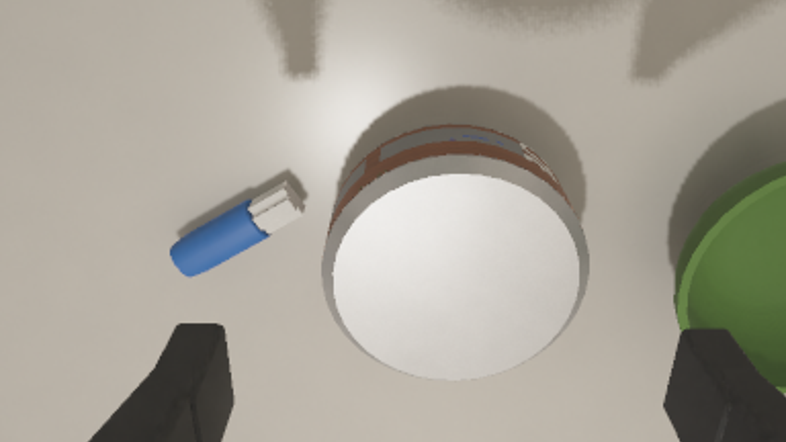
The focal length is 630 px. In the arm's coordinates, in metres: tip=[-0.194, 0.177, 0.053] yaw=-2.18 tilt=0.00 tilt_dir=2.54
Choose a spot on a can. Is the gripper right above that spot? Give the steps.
Can: at (453, 254)
Spot straight below the gripper: (436, 208)
Gap right in the image ≈ 0.006 m
Gap up in the image ≈ -0.017 m
Image right, in the arm's axes = (cos(yaw), sin(yaw)) = (cos(-2.18), sin(-2.18)) = (-0.572, -0.820)
Image up, in the arm's axes = (-sin(yaw), cos(yaw)) = (0.820, -0.572)
Move = gap right × image right + gap up × image up = 0.006 × (-0.572, -0.820) + (-0.017) × (0.820, -0.572) = (-0.017, 0.005) m
New position = tip + move = (-0.194, 0.177) + (-0.017, 0.005) = (-0.211, 0.182) m
Length of the move = √((-0.017)² + 0.005²) = 0.018 m
Lined up (within 0.02 m)? 0.018 < 0.02, so yes
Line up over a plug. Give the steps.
Plug: at (236, 230)
Spot straight below the gripper: (436, 208)
Gap right in the image ≈ -0.066 m
Gap up in the image ≈ -0.021 m
Image right, in the arm's axes = (cos(yaw), sin(yaw)) = (cos(-2.18), sin(-2.18)) = (-0.572, -0.820)
Image up, in the arm's axes = (-sin(yaw), cos(yaw)) = (0.820, -0.572)
Move = gap right × image right + gap up × image up = -0.066 × (-0.572, -0.820) + (-0.021) × (0.820, -0.572) = (0.021, 0.066) m
New position = tip + move = (-0.194, 0.177) + (0.021, 0.066) = (-0.173, 0.243) m
Length of the move = √(0.021² + 0.066²) = 0.069 m
Lined up before moving (within 0.02 m)? 0.069 ≥ 0.02, so no
